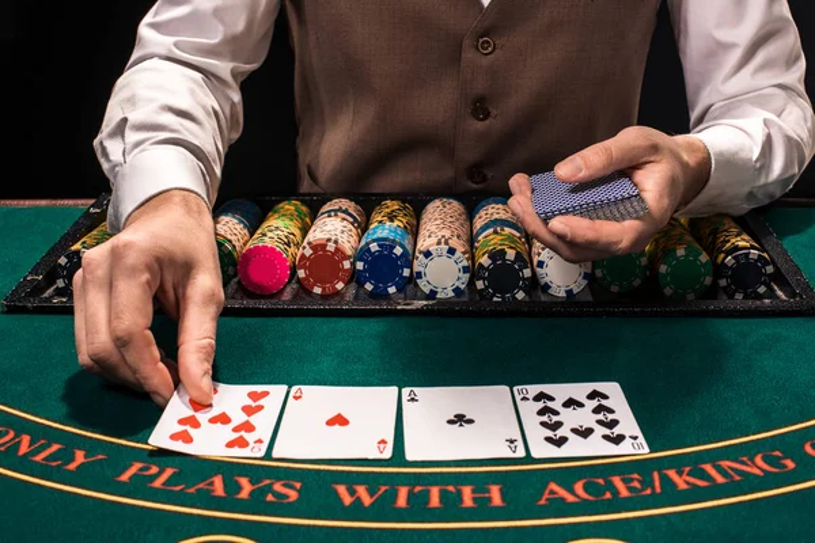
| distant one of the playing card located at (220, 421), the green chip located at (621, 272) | The green chip |
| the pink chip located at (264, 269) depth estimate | 94.8cm |
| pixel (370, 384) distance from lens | 84.5cm |
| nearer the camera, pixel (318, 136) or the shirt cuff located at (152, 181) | The shirt cuff located at (152, 181) |
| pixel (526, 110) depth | 110.1cm |
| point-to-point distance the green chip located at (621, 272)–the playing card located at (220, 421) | 30.5cm |
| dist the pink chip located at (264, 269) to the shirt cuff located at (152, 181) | 9.9cm |
